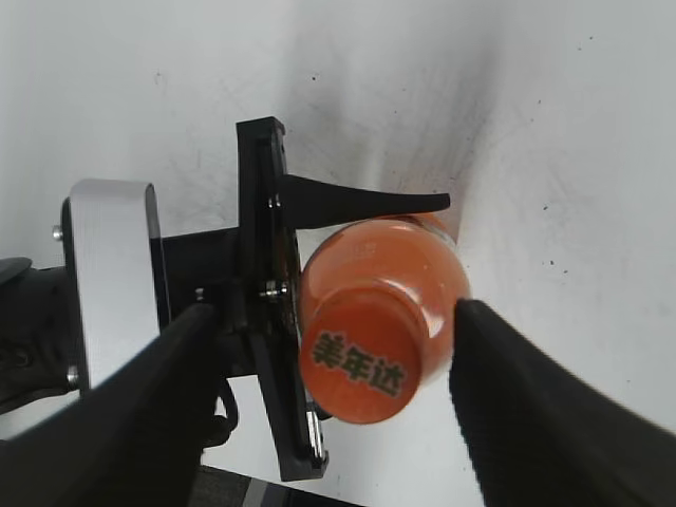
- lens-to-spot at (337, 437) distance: 37.7 cm
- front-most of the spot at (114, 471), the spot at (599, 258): the spot at (114, 471)
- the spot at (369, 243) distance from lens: 16.7 cm
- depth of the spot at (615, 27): 31.1 cm
